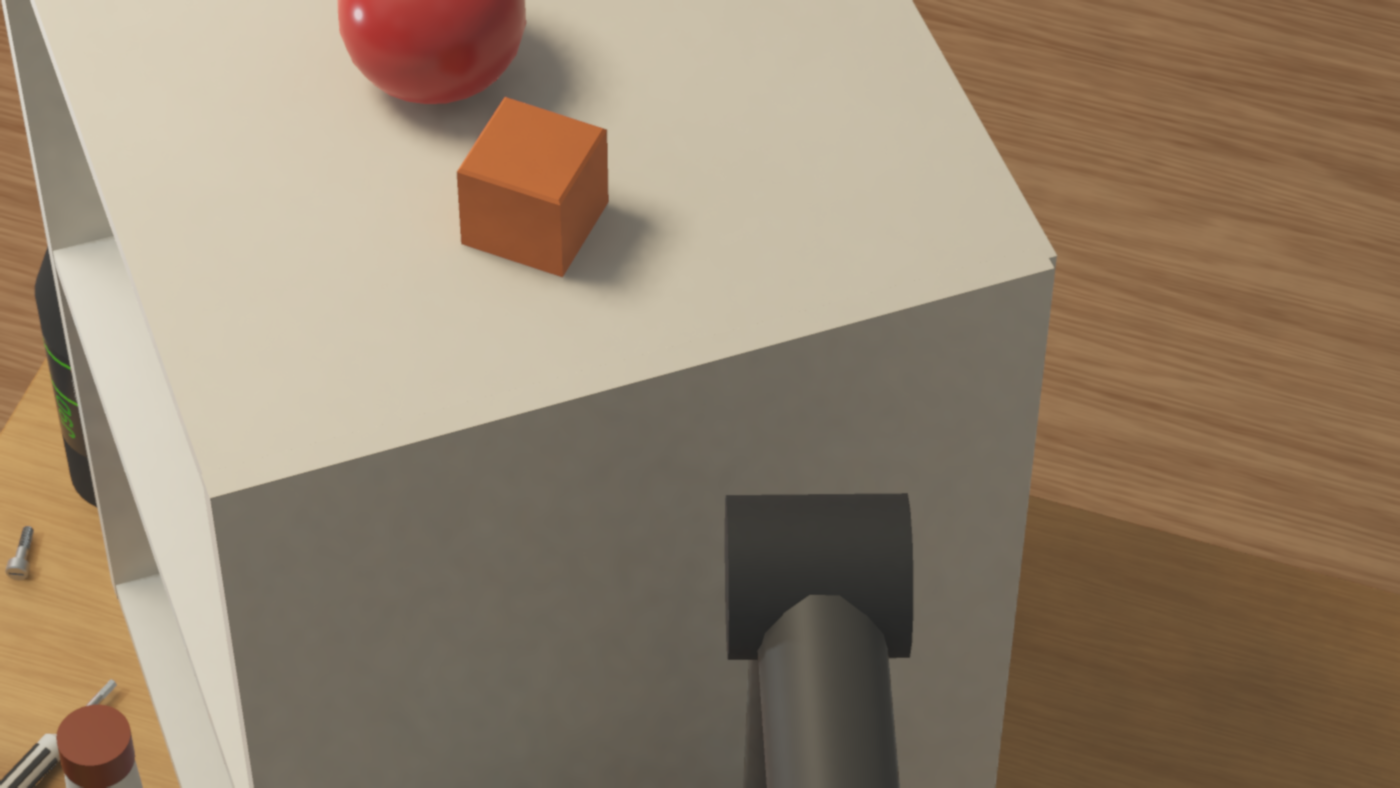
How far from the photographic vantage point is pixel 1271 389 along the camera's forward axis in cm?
285.9

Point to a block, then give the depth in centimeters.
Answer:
(533, 186), 130.0 centimeters

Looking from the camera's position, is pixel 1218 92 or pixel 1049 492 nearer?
pixel 1049 492

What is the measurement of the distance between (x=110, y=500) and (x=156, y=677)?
0.09m

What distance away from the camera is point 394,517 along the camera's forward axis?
4.277 feet

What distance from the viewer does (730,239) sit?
4.390ft

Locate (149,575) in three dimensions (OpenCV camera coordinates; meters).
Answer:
(-0.270, 0.089, 1.851)

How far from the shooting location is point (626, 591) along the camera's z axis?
138.4 centimetres

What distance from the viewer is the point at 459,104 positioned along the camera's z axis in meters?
1.38

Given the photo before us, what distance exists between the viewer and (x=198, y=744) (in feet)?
5.87

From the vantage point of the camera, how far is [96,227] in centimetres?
166.0

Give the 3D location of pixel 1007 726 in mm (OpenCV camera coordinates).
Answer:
(148, 160, 1810)

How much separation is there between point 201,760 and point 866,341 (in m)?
0.58

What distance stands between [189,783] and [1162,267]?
4.399 feet

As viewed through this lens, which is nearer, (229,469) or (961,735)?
(229,469)

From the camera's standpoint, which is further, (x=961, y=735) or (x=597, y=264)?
(x=961, y=735)

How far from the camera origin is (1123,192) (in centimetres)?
299.0

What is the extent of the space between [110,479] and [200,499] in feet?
0.75
